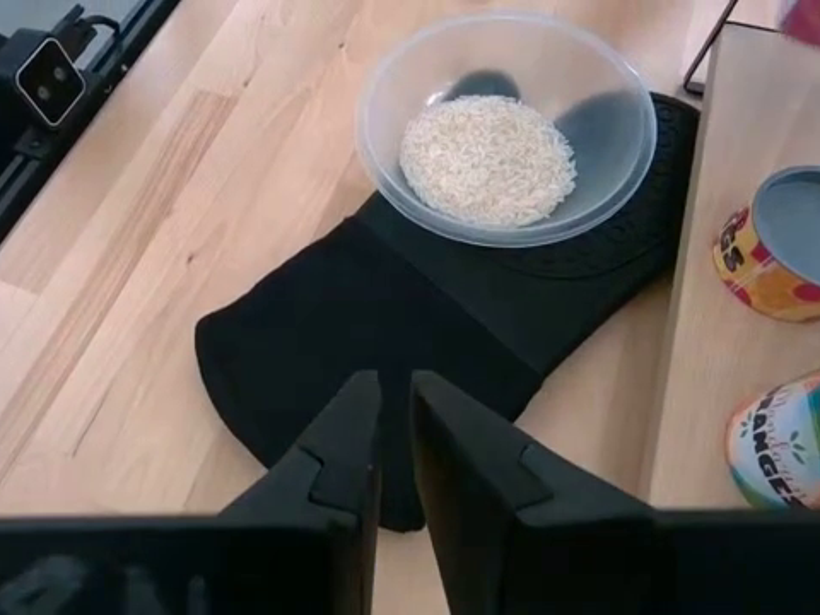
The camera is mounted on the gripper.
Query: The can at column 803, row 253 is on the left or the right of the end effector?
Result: Right.
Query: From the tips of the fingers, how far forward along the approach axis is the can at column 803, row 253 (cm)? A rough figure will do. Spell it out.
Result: Fourteen centimetres.
